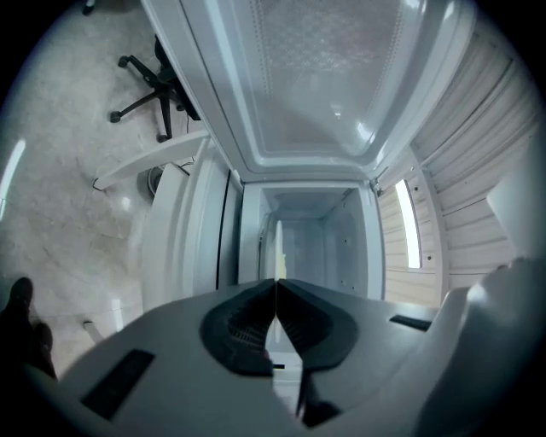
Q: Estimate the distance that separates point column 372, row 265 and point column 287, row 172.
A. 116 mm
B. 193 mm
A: B.
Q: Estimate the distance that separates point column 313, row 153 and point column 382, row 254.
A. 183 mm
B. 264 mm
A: A.
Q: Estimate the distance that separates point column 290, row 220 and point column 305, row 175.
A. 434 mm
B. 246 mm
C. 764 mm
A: B.
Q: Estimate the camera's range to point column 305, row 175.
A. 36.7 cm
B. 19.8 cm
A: B.
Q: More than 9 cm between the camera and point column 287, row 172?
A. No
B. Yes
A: B.
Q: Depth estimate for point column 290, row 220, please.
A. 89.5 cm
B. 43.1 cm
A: B.
